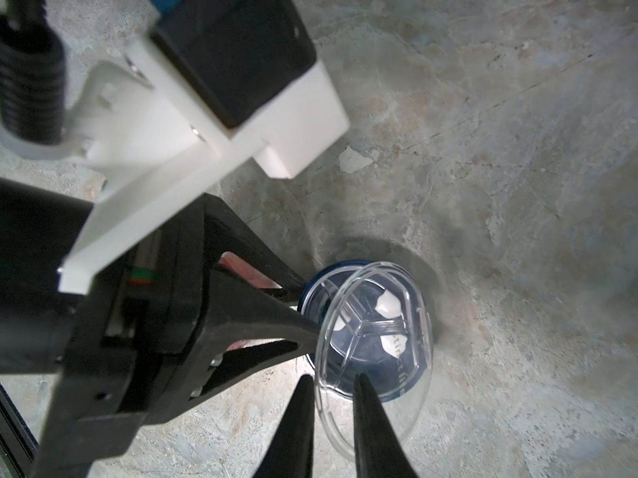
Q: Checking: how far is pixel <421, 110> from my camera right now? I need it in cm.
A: 15
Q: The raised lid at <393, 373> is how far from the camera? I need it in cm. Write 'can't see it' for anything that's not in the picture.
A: 15
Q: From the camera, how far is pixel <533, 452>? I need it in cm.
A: 14
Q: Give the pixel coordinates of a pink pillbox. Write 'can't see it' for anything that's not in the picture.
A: can't see it
